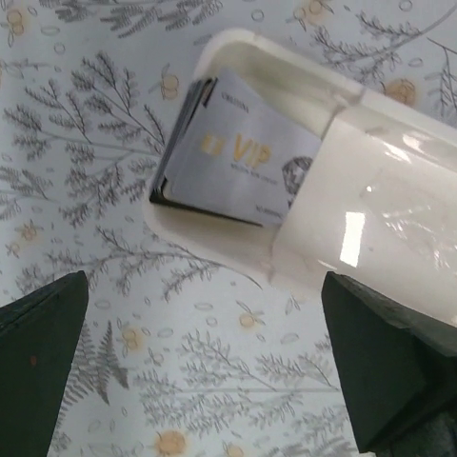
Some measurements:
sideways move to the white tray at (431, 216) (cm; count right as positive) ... 12.7
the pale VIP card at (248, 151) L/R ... right
